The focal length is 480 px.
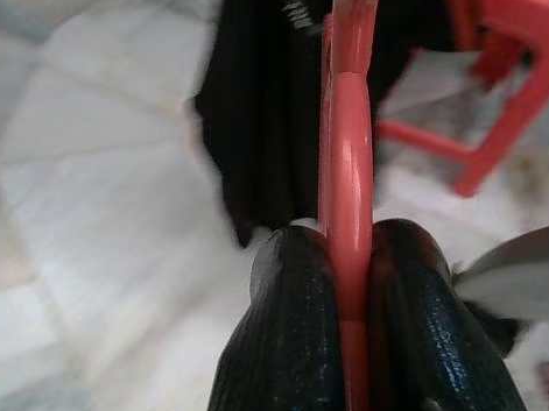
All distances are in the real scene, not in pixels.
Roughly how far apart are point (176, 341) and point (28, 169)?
1.306ft

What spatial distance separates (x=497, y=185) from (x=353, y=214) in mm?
971

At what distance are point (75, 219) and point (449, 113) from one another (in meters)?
0.753

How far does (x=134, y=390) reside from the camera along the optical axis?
28.70 inches

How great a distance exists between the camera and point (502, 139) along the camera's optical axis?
32.15 inches

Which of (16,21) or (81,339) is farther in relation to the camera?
(16,21)

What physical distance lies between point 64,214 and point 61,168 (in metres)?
0.086

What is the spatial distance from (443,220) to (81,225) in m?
0.657

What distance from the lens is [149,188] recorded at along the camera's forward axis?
857mm

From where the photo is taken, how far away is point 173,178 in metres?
0.865

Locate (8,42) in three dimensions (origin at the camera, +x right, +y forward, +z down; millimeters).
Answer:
(-492, 931, -303)

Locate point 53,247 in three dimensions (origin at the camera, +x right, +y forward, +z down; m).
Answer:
(-0.363, 0.811, 0.069)

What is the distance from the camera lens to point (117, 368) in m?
0.736

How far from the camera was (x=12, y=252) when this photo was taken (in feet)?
2.643

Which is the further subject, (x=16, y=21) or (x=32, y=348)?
(x=16, y=21)

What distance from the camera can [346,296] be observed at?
0.080 meters

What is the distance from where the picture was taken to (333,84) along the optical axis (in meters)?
0.105

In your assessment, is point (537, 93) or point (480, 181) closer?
point (537, 93)

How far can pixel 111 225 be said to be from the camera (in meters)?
0.830

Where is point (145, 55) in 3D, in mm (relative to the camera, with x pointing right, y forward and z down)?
(-246, 940, -287)

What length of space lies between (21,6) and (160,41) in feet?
0.884
